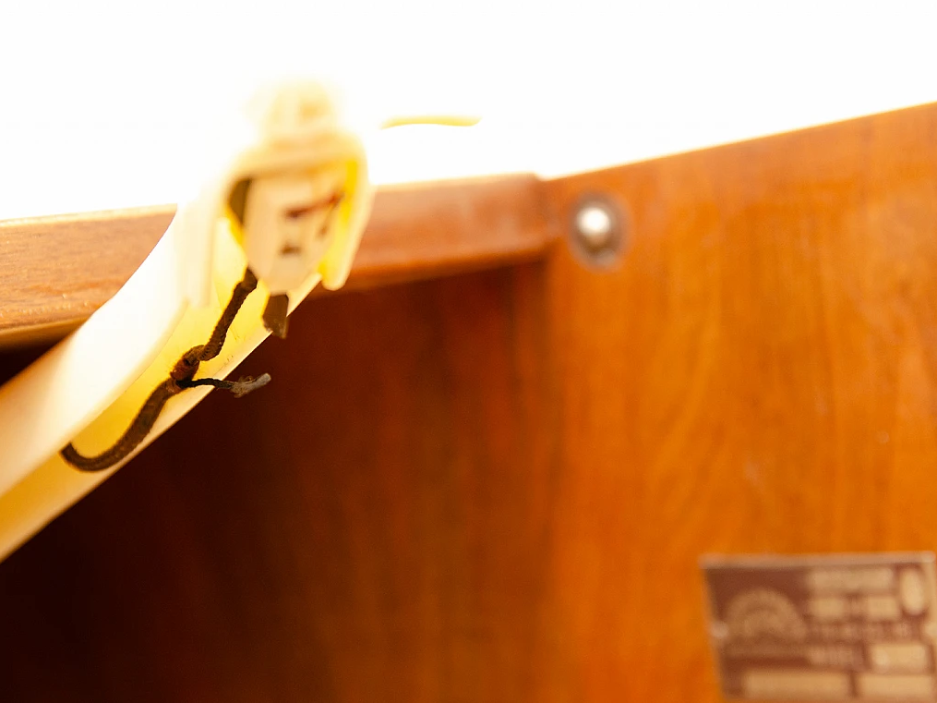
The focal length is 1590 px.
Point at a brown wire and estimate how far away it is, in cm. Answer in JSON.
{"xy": [174, 387], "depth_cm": 24.6}
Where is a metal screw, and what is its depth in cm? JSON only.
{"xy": [597, 231], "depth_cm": 35.9}
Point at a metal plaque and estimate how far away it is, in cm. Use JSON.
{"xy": [829, 626], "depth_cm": 33.7}
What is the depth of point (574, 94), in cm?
37.9
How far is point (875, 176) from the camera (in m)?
0.326
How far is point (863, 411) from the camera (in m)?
0.332
